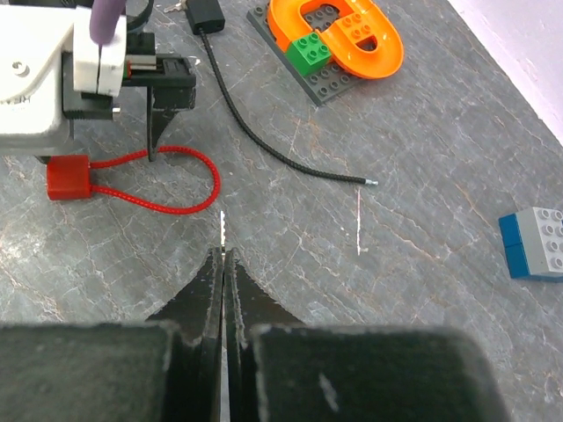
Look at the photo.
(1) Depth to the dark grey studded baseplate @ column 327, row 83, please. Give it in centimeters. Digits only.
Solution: 39.1
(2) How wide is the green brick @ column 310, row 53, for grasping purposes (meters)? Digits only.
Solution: 0.038
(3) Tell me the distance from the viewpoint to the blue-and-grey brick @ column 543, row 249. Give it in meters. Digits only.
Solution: 0.352
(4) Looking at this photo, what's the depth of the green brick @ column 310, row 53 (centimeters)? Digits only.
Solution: 36.9
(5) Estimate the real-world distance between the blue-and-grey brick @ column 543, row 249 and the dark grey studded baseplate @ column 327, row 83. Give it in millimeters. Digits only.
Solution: 257
